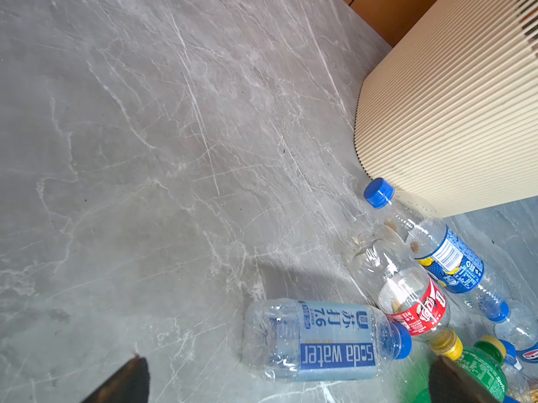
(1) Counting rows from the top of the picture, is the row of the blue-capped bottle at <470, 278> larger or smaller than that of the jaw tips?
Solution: The row number is smaller for the blue-capped bottle at <470, 278>.
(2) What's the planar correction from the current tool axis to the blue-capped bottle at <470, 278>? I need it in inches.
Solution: The gripper should go 8.7in right and 5.6in down.
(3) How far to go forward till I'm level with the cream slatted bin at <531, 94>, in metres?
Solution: About 0.186m.
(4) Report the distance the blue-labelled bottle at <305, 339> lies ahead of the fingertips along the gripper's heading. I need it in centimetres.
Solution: 8.7cm ahead.
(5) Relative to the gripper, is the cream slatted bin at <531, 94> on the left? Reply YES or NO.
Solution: NO.
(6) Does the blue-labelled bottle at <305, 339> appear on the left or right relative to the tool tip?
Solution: It's right for the blue-labelled bottle at <305, 339>.
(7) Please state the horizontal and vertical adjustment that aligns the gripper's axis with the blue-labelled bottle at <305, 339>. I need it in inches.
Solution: You'd move 0.5in right and 3.4in down.
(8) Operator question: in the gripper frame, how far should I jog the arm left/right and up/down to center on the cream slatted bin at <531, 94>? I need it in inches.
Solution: The gripper should go 7.8in right and 2.3in up.
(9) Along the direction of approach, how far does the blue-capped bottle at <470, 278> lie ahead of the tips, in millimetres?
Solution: 215mm.
